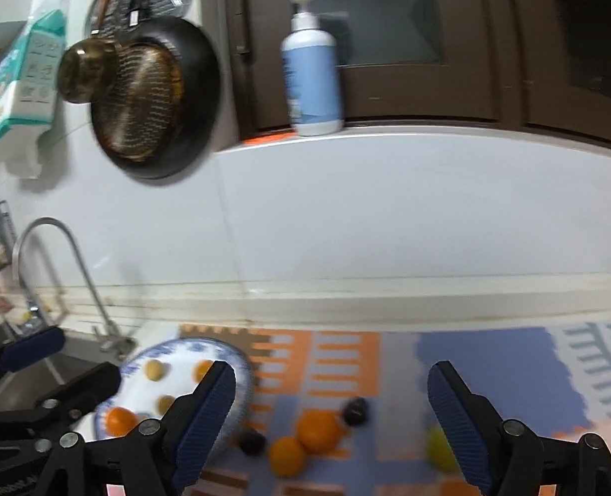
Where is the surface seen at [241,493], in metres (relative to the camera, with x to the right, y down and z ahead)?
(-0.062, 0.211, 0.202)

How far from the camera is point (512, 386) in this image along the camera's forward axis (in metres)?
0.255

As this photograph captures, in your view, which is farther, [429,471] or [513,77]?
[513,77]

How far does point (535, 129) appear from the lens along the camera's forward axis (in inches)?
12.61

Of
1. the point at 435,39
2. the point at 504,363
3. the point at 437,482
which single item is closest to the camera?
the point at 437,482

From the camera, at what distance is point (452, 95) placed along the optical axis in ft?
1.111

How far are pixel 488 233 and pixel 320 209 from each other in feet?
0.702

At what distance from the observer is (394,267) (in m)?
0.384

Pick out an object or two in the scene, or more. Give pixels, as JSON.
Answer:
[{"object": "blurred green fruit", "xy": [442, 446]}]

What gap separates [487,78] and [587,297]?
354mm

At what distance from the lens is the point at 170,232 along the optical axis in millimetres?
427

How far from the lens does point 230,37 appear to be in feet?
1.136

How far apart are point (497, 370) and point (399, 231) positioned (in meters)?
0.206

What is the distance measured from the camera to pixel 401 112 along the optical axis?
0.365m

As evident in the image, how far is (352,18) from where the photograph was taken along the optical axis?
332mm

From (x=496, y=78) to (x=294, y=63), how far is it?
263mm

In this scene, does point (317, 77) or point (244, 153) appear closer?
point (317, 77)

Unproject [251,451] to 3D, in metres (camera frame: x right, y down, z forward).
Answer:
(-0.054, 0.184, 0.235)
